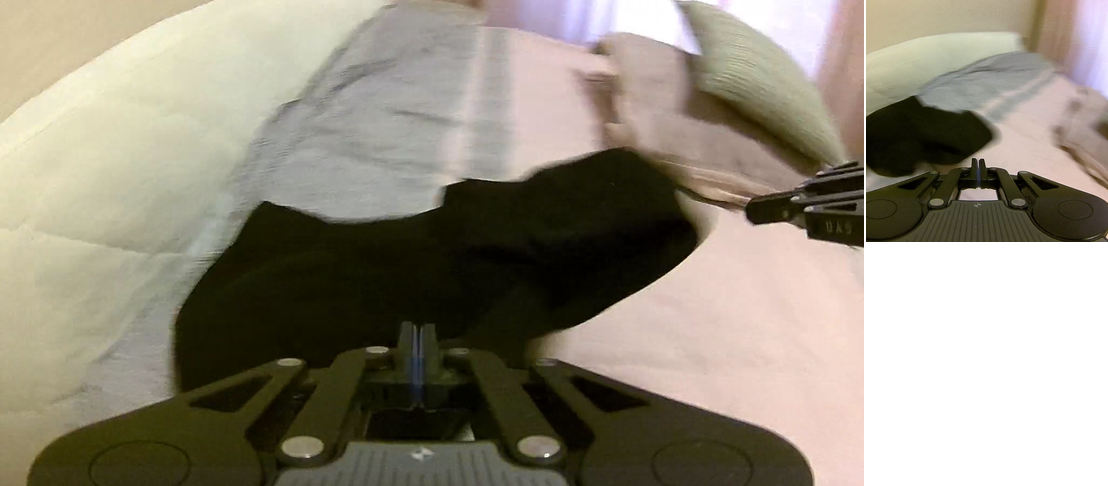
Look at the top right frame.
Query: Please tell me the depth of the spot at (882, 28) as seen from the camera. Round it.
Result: 41 cm or so.
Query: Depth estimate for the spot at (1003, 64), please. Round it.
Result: That's 90 cm.
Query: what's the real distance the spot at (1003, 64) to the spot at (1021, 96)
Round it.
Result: Just about 34 cm.
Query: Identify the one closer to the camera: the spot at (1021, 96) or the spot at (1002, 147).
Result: Going with the spot at (1002, 147).
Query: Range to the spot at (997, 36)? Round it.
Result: Close to 98 cm.
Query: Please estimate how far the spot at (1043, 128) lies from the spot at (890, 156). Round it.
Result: Around 58 cm, point to point.
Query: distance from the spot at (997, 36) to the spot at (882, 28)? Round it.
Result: 85 cm
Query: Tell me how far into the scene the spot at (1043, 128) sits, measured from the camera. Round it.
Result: It's 56 cm away.
